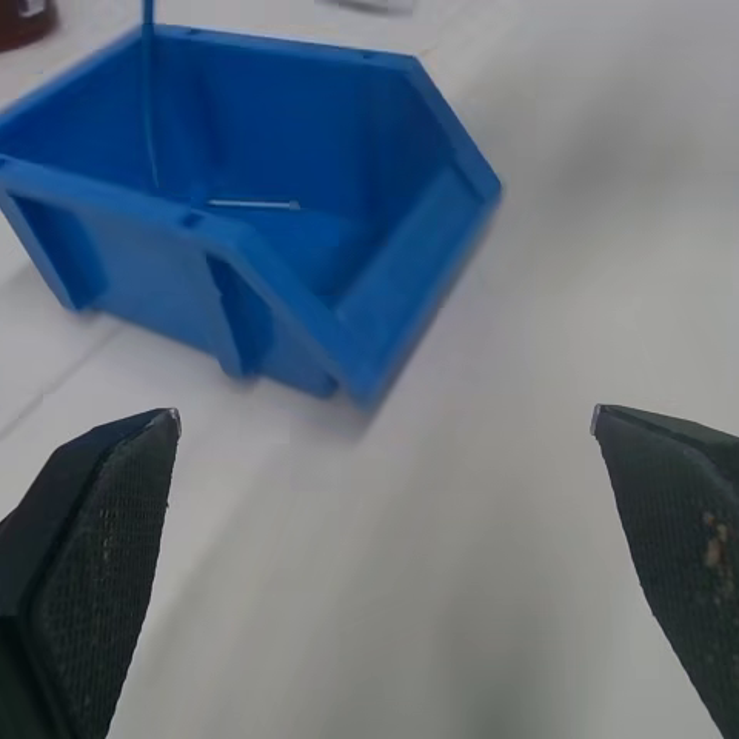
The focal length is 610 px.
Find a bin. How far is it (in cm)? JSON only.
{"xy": [250, 231], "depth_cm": 17.3}
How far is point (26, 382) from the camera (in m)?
0.262
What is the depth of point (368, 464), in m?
0.221
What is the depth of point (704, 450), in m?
0.076
